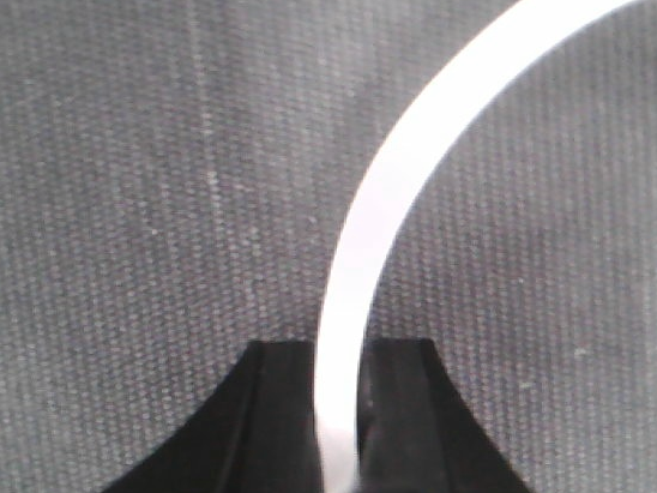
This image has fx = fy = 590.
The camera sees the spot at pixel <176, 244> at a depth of 11.6 centimetres.
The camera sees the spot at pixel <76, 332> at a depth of 12.0 centimetres.
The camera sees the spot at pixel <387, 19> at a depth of 10.8 centimetres.
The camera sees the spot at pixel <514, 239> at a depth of 11.4 centimetres.
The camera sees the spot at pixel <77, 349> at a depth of 12.1 centimetres.
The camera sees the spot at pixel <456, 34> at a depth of 10.8 centimetres.
